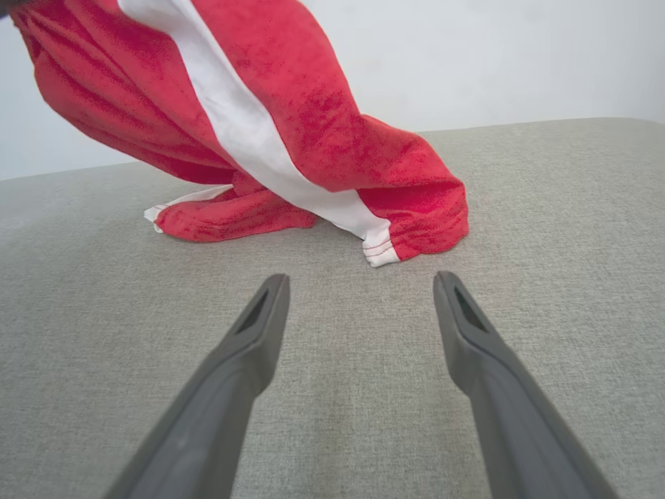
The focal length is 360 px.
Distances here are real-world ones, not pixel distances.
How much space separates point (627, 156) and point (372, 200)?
0.863ft

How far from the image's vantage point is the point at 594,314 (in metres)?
0.172

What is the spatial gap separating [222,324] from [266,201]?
9.1cm

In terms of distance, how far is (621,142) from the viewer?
335mm

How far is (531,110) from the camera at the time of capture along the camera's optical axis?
58.1 cm

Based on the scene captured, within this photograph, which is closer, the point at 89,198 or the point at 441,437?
the point at 441,437

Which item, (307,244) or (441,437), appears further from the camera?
(307,244)

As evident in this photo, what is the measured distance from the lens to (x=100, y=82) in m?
0.213

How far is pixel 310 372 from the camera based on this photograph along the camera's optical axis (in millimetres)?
180

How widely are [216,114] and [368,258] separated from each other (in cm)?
11.5

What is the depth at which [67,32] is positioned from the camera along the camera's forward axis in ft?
0.667

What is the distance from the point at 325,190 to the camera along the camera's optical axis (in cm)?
21.0

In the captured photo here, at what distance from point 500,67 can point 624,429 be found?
57.5cm

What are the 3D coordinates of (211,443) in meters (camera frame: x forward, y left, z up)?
(0.063, 0.021, -0.034)

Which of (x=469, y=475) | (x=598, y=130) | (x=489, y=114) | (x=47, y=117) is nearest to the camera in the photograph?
(x=469, y=475)

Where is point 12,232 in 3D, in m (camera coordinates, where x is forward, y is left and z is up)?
(0.347, 0.286, 0.014)

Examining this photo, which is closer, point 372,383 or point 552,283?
point 372,383

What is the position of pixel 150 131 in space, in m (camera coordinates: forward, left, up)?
(0.226, 0.105, 0.069)

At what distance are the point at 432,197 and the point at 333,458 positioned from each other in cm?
15.4

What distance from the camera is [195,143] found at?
227 mm

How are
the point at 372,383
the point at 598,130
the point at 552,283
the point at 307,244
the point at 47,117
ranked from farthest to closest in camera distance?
the point at 47,117, the point at 598,130, the point at 307,244, the point at 552,283, the point at 372,383

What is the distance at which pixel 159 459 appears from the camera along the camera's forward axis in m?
0.059

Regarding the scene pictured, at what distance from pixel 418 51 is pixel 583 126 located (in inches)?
11.20
